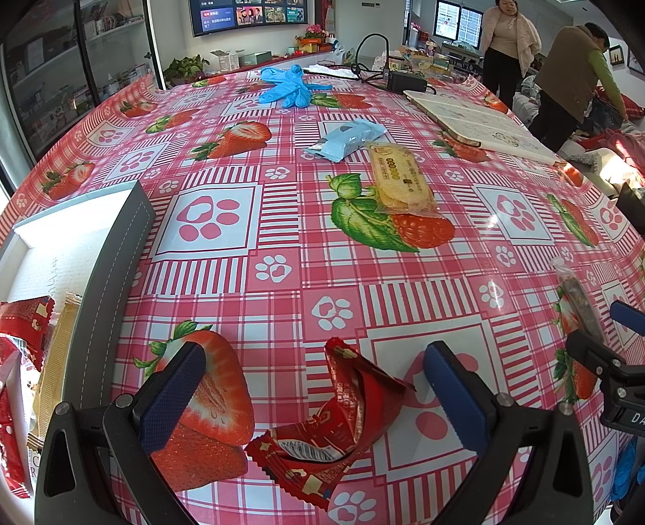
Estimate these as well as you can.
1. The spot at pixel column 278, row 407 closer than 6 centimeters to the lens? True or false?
False.
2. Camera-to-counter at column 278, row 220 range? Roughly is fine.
Approximately 16 centimeters.
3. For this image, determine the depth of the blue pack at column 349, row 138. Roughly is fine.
Approximately 21 centimeters.
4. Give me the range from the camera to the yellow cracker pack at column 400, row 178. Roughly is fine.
Approximately 17 centimeters.
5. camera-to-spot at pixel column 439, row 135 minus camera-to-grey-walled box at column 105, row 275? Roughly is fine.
Approximately 16 centimeters.
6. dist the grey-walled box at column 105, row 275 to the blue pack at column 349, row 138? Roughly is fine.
Approximately 21 centimeters.
